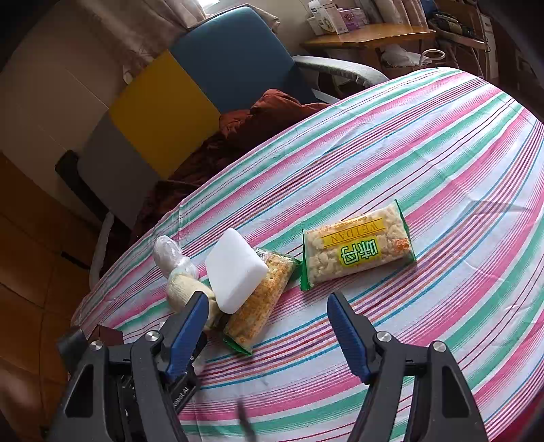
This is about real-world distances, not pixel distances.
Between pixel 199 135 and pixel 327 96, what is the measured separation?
0.572 m

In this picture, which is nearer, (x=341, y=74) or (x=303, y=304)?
(x=303, y=304)

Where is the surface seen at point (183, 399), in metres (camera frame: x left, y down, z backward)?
(0.068, 0.131, -0.121)

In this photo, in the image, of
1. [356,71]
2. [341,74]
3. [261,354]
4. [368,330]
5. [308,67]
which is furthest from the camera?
[308,67]

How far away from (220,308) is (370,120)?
12.65 inches

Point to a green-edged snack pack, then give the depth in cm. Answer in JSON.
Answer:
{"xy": [357, 253], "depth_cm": 16.4}

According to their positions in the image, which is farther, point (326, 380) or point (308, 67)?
point (308, 67)

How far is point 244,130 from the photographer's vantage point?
16.69 inches

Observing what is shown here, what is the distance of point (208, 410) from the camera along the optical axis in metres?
0.161

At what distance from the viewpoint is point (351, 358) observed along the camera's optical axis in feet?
0.242

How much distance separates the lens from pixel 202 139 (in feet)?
2.491

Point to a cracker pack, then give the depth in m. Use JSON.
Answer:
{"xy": [262, 299], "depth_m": 0.189}

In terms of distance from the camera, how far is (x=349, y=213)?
206mm

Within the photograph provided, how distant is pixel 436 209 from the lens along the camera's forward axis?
0.156 m

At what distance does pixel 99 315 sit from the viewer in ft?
1.328

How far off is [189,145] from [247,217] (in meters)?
0.671

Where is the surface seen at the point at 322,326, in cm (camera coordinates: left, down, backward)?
(-4.7, 7.7, -16.4)

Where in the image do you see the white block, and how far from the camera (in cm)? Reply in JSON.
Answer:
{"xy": [235, 272], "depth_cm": 18.5}

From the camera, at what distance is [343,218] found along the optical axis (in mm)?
207

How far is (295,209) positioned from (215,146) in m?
0.494
